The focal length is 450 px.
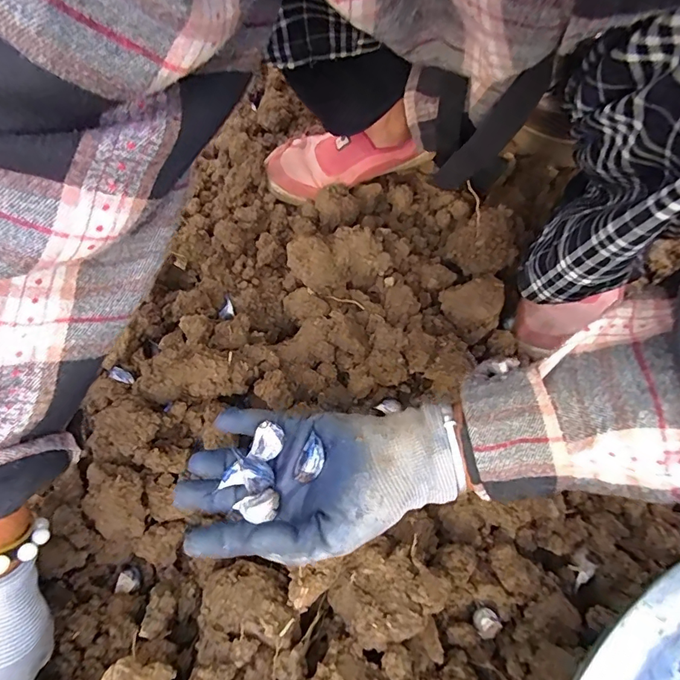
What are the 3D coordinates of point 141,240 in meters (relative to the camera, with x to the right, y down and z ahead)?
(-0.105, -0.053, 0.238)

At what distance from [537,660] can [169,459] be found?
0.994 feet

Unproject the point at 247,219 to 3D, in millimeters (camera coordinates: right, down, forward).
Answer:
(-106, -137, 515)

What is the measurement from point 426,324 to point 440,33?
269mm

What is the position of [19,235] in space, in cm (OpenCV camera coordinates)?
(-13.6, -4.4, 18.7)

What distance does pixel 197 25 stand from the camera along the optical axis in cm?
17.2

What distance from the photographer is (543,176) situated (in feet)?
1.900

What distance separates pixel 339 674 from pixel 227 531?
10.8 centimetres

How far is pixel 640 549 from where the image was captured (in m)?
0.365

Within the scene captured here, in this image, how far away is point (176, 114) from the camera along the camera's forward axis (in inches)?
7.88

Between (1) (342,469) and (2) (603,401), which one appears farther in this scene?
(1) (342,469)

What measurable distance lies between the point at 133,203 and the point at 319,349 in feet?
0.857

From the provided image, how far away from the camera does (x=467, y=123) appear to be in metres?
0.433

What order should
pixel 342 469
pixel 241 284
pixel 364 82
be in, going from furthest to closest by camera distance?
pixel 241 284
pixel 364 82
pixel 342 469

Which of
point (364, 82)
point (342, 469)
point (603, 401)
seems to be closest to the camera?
point (603, 401)

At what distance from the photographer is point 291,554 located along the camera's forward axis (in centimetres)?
25.0

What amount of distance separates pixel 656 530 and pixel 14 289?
0.468 m

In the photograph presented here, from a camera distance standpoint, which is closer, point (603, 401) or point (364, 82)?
point (603, 401)

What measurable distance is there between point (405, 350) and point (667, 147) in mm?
260

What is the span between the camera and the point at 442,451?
0.269 metres

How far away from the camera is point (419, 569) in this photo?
0.314 metres

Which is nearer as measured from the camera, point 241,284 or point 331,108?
point 331,108

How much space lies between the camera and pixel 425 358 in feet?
1.414
